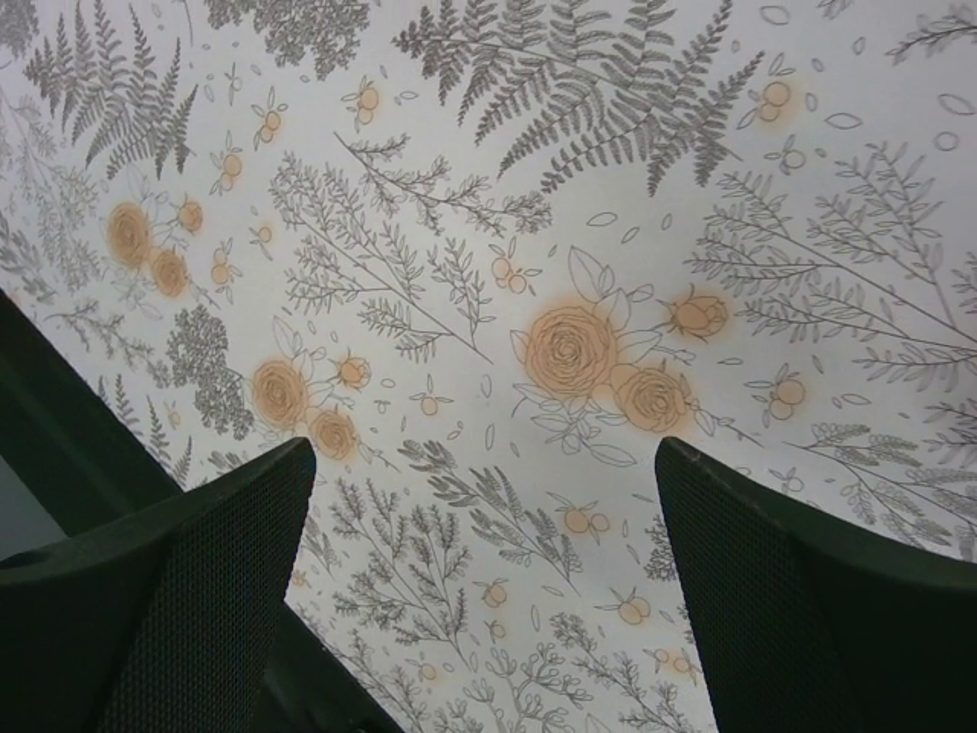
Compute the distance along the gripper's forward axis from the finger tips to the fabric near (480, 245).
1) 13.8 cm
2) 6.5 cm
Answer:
1) 13.8 cm
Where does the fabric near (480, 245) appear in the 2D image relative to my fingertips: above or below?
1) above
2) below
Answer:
1) above
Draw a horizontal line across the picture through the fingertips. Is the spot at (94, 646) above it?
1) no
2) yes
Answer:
1) no
